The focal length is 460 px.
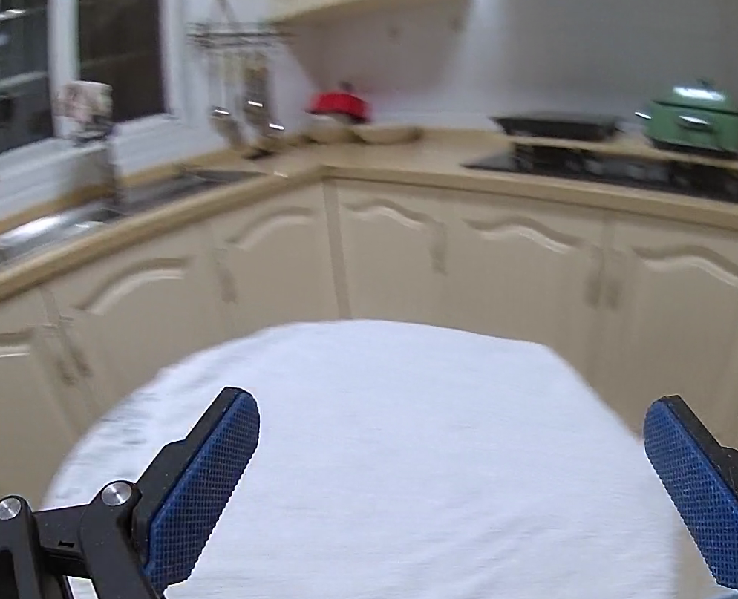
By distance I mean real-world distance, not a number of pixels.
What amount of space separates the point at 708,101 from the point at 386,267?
91.9 centimetres

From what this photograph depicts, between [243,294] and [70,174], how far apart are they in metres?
0.73

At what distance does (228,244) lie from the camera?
1130 millimetres

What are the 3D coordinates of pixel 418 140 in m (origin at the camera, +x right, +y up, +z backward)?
(0.165, 0.558, -1.576)

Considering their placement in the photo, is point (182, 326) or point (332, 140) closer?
point (182, 326)

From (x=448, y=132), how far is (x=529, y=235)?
2.548 feet

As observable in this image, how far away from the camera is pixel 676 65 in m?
1.01

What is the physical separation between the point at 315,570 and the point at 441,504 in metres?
0.09

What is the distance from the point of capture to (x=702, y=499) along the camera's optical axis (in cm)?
7.2

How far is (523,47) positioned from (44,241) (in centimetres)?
148.3

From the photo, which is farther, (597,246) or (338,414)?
(597,246)

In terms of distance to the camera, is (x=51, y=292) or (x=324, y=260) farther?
(x=324, y=260)

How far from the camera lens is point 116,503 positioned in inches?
2.93

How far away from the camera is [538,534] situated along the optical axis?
23.1 centimetres

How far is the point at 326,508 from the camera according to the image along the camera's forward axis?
27.4 cm

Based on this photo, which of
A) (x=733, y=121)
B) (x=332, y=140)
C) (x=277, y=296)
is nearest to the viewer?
(x=733, y=121)

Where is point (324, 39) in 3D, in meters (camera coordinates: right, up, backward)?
(-0.229, 1.117, -1.811)

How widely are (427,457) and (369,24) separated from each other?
1.80m

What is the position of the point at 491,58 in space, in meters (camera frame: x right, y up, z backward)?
(0.393, 0.814, -1.389)

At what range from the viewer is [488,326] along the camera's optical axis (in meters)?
1.14

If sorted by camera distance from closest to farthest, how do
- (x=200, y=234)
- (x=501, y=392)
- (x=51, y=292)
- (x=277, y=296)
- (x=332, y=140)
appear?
(x=501, y=392), (x=51, y=292), (x=200, y=234), (x=277, y=296), (x=332, y=140)

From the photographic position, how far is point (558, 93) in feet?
4.23

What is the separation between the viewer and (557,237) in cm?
92.3
